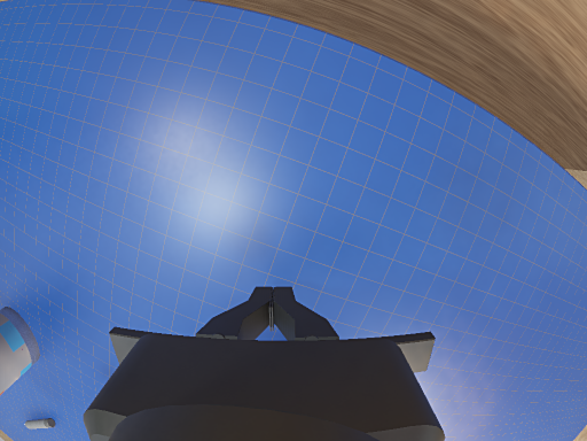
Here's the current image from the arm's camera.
### Current distance from fingertips to the marker at pixel 40,423, in centimeters?
39.7 cm

### Forward distance along the approach axis, fingertips to the point at 200,168, in centimeters?
1.8 cm

### What is the projected distance from the fingertips to the point at 234,57 along the approach direction, in centimeters?
1.8 cm

### Tell me whether the point at 234,57 is left or right of the end effector.
left

### Are my fingertips within 12 cm of the point at 547,161?
no

### how far to strafe and how far to raise or lower to aim at the point at 200,168
Measure in centimeters.
4.3 cm to the left, 7.1 cm up

